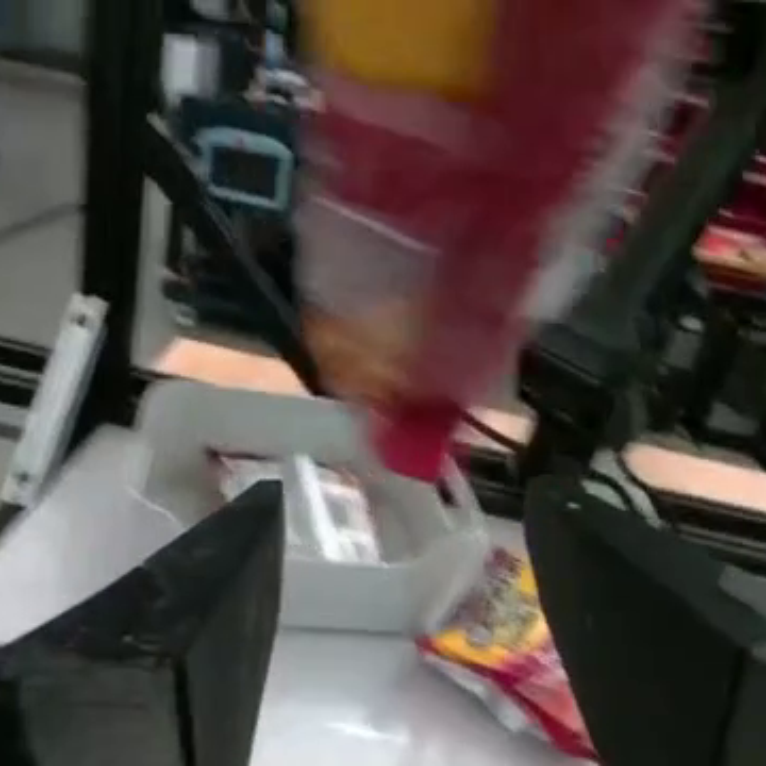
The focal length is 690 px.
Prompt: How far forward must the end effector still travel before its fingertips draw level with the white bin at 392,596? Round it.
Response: ~23 centimeters

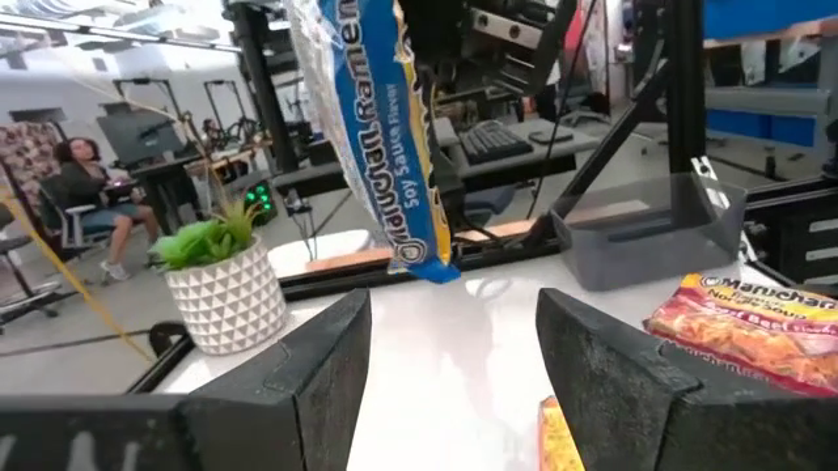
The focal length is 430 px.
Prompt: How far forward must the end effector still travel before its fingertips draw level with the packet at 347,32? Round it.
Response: ~5 centimeters

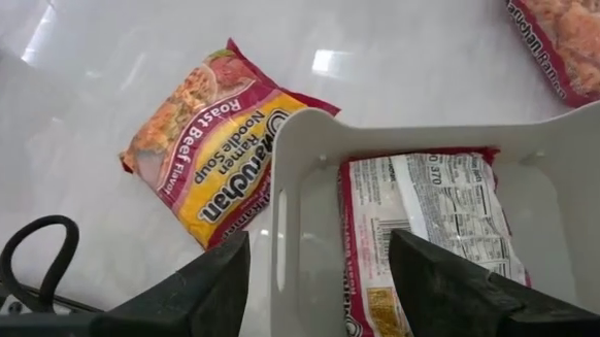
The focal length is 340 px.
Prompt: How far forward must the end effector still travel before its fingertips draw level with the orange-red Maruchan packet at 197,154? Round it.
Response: ~14 centimeters

